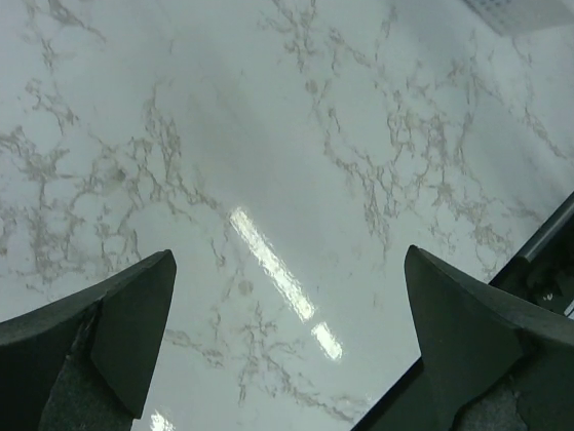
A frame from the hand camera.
**Question:** farther from camera: the point at x=247, y=37 or the point at x=152, y=318? Tell me briefly.
**Answer:** Looks like the point at x=247, y=37.

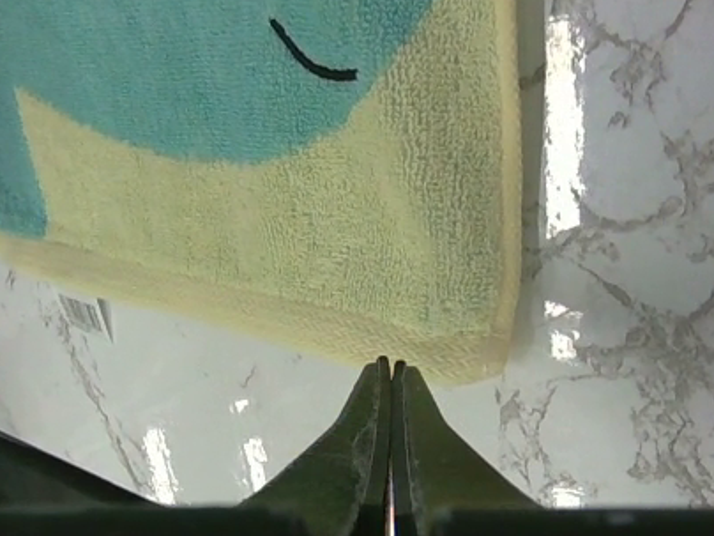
**Question:** farther from camera: the point at x=379, y=268 or the point at x=640, y=112? Tell me briefly.
**Answer:** Looks like the point at x=379, y=268.

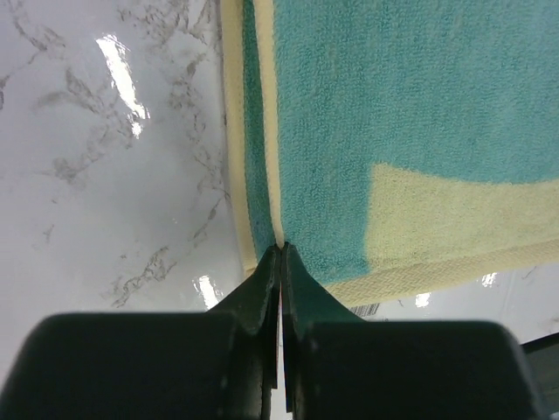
**Question:** farther from camera: the point at x=261, y=146 or the point at x=148, y=39? Tell me briefly.
**Answer:** Looks like the point at x=261, y=146.

